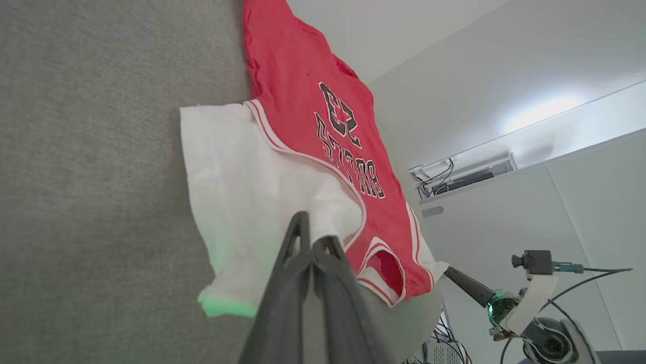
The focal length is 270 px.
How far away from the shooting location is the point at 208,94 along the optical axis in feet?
0.595

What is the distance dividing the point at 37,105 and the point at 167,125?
56mm

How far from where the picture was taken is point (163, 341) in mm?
129

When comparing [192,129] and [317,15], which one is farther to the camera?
[317,15]

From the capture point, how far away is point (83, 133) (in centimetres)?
11.7

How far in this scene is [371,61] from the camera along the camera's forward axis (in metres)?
0.704

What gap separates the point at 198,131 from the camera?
159 mm

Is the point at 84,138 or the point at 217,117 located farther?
the point at 217,117

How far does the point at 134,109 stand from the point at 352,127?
0.941 ft

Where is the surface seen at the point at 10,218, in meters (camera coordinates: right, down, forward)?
(-0.120, 0.014, 0.092)

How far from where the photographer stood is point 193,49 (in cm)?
18.1

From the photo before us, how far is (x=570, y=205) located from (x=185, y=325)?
163.1cm

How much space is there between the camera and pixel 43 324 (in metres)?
0.095

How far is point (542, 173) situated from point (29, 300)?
1711 mm

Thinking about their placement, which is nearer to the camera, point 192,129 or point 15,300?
point 15,300

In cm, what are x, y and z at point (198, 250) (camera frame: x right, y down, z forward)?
(-7.1, 3.9, 15.0)

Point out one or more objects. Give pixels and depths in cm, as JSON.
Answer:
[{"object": "garment", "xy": [290, 70], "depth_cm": 28.1}]

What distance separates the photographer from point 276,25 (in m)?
0.288
